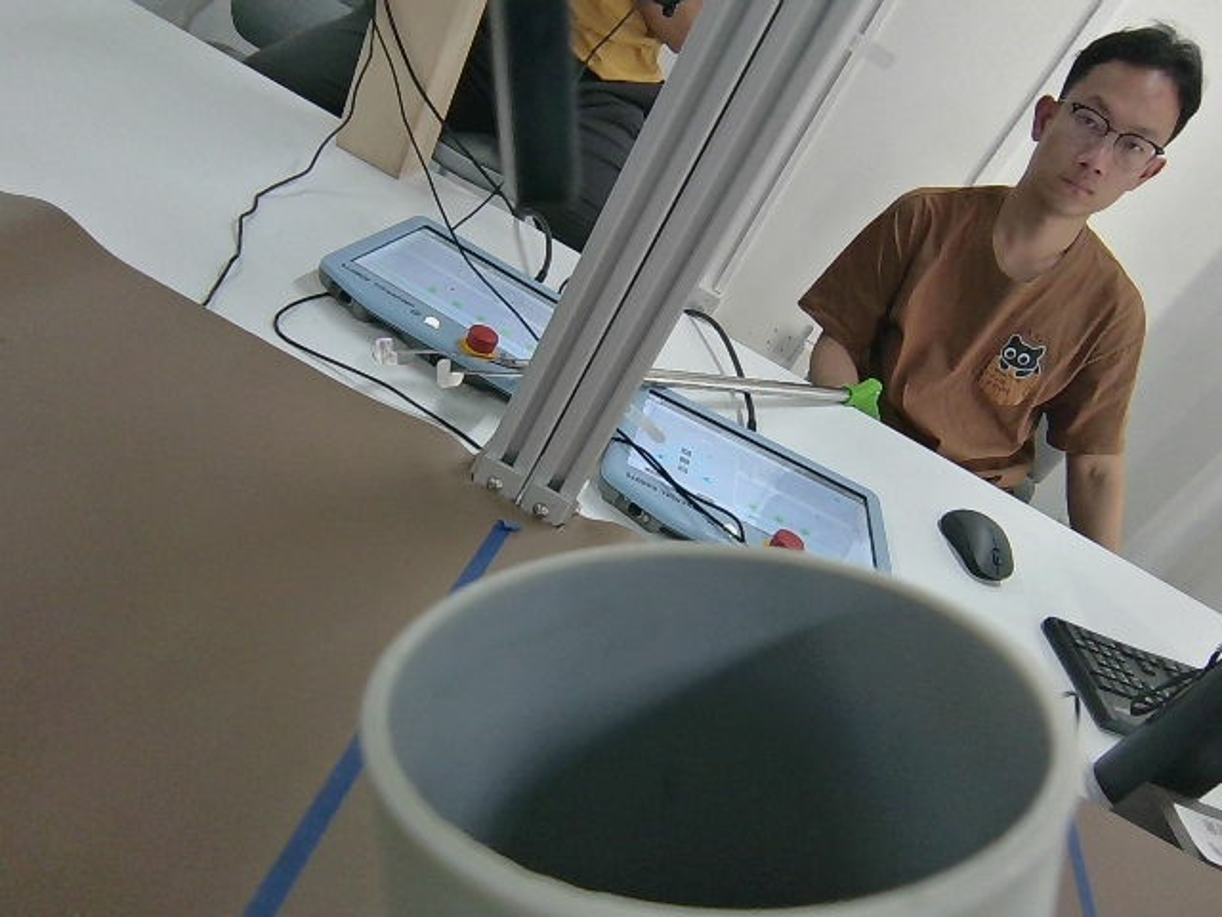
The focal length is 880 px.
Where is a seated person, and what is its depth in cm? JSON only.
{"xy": [991, 342], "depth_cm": 144.5}
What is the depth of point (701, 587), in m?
0.143
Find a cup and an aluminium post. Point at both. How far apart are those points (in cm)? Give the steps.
Cup: at (724, 744), depth ≈ 14.9 cm
Aluminium post: at (631, 249), depth ≈ 45.5 cm
Difference across the image ≈ 15.5 cm
Depth difference = 45.5 - 14.9 = 30.6 cm
Distance = √(difference across the image² + depth difference²) = √(15.5² + 30.6²) = 34.3 cm
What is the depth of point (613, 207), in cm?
44.8
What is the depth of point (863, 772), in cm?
13.7
